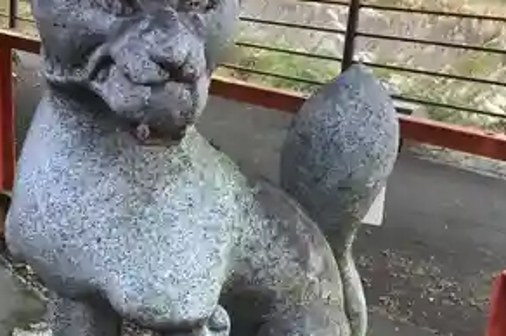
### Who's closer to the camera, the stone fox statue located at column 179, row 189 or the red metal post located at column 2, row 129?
the stone fox statue

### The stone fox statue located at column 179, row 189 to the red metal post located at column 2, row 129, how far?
about 174.4 centimeters

